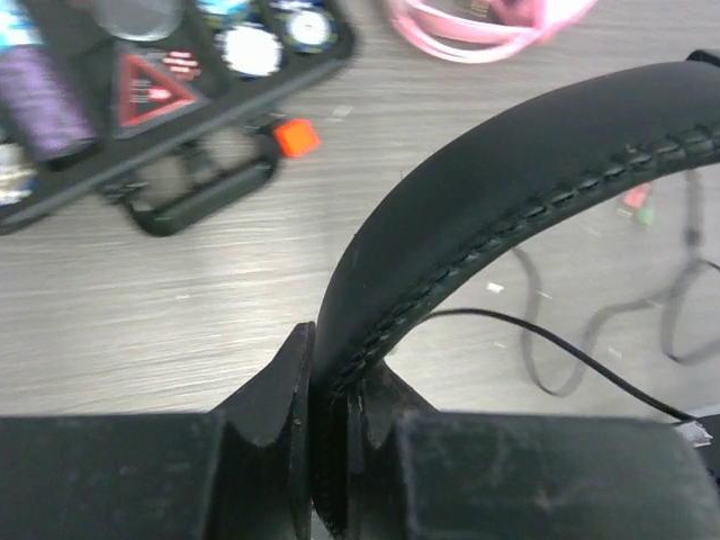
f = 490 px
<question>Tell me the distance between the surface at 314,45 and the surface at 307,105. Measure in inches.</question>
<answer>roughly 2.4 in</answer>
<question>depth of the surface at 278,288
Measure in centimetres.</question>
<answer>roughly 45.0 cm</answer>
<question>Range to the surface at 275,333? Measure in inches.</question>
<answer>roughly 17.8 in</answer>
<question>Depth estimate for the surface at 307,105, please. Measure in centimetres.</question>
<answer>roughly 44.8 cm</answer>
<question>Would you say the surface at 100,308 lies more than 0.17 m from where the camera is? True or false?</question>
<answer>true</answer>
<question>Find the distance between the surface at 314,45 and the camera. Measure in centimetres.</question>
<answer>roughly 39.8 cm</answer>
